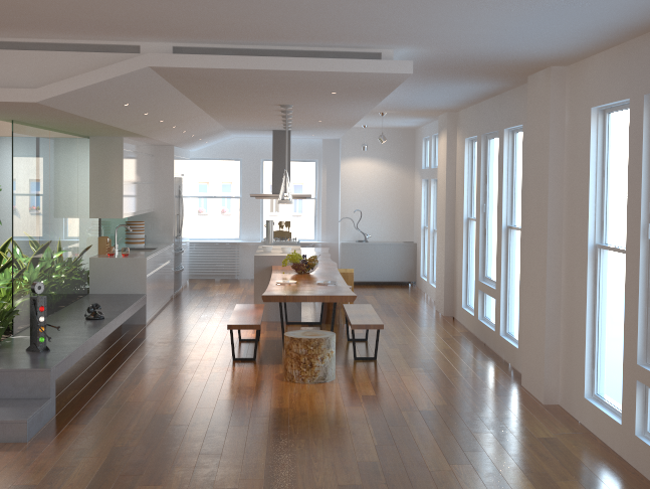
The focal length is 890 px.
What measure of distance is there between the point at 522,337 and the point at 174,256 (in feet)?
23.2

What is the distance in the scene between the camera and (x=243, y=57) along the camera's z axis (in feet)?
20.0

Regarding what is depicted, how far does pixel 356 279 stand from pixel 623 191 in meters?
9.41

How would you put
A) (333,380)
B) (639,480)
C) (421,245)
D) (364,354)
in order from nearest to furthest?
(639,480) → (333,380) → (364,354) → (421,245)

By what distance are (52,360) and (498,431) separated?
134 inches

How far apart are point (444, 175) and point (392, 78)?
17.9ft

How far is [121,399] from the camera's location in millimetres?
7286

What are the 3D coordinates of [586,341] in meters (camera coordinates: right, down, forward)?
(1.92, 0.71, 6.46)

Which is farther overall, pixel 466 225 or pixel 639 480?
pixel 466 225

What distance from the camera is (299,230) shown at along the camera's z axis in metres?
16.2

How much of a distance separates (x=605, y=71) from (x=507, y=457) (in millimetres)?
2701

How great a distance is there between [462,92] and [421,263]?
19.9 ft

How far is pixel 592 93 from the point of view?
20.7 ft

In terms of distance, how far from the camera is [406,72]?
614cm

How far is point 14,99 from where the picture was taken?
6.06m

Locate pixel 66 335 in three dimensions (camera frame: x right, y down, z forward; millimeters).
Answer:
(-2280, 802, 8092)

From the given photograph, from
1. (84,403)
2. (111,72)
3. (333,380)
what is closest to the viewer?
(111,72)

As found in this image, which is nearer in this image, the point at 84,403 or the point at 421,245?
the point at 84,403

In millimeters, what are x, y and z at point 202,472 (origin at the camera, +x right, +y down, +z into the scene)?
(-736, 1374, 5494)

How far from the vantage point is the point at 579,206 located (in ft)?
21.7

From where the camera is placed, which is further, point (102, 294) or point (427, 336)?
point (102, 294)

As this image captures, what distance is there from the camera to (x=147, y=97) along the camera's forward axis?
747 cm

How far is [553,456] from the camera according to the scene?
5775 mm
